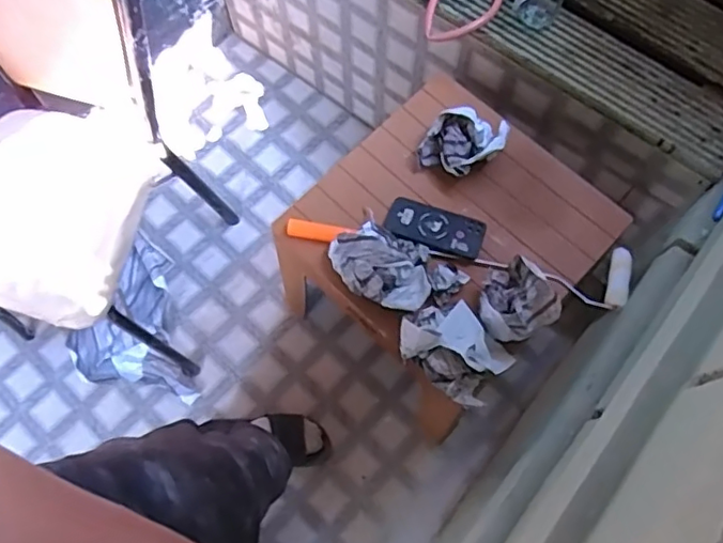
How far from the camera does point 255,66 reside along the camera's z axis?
1.810 m

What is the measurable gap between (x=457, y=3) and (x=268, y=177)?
28.30 inches

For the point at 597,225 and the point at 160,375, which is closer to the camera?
the point at 597,225

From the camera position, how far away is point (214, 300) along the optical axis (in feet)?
5.120

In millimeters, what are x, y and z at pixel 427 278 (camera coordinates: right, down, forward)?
(107, 11, 1019)

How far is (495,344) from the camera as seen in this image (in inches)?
39.58

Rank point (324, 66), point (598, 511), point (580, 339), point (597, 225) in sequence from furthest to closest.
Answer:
point (324, 66), point (580, 339), point (597, 225), point (598, 511)

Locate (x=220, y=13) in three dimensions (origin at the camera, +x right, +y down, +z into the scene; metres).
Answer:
(-0.393, -0.721, 1.740)

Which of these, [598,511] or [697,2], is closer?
[598,511]

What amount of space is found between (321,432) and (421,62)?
33.64 inches

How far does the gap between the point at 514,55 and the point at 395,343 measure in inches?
22.35

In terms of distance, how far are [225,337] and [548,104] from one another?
0.909 meters

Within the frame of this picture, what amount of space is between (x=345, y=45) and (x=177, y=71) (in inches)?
21.88

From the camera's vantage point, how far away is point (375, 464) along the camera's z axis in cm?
143.3

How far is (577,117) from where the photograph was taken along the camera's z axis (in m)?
1.139

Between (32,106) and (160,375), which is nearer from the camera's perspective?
(32,106)

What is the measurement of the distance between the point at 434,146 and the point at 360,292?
309mm

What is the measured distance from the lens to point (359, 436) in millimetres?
1438

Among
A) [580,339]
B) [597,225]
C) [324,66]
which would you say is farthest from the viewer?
[324,66]

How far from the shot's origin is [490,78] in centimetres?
121.2

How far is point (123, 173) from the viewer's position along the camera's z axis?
1.260 metres

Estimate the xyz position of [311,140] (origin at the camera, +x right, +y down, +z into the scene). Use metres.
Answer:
(-0.139, -0.366, 1.739)

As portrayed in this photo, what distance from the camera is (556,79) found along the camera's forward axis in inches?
43.76
